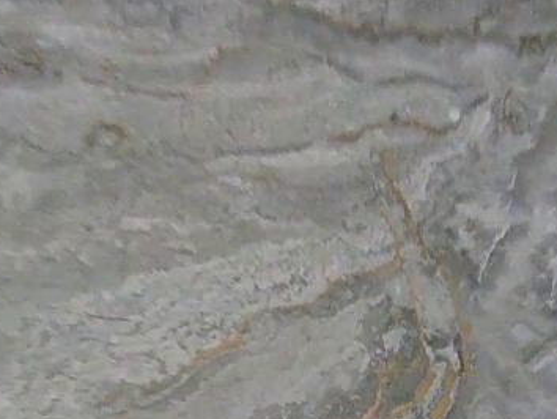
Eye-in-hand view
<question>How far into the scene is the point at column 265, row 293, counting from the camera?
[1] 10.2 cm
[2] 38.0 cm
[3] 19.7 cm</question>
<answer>3</answer>
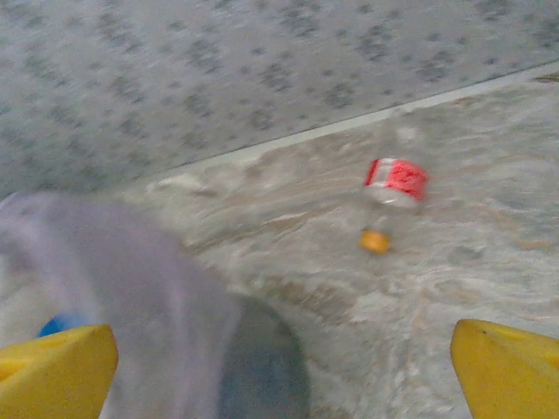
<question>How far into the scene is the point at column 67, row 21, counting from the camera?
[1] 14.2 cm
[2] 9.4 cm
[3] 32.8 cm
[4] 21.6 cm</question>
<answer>3</answer>
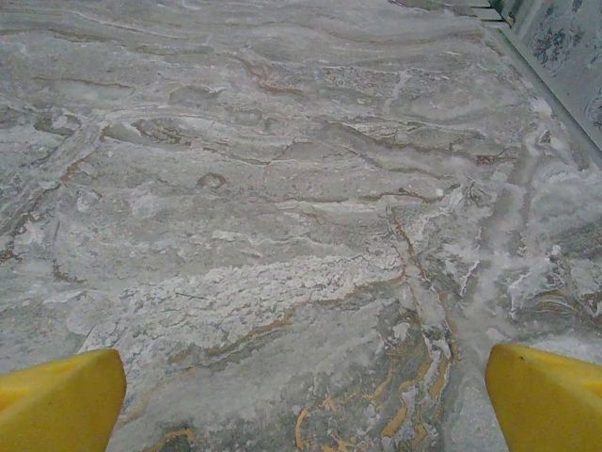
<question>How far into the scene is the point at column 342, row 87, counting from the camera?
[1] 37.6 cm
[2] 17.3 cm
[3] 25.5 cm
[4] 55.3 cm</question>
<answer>3</answer>
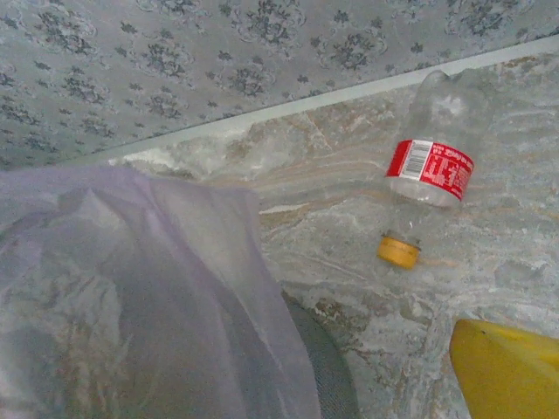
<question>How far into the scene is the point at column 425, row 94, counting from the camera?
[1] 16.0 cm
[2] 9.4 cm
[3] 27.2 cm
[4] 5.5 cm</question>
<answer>3</answer>
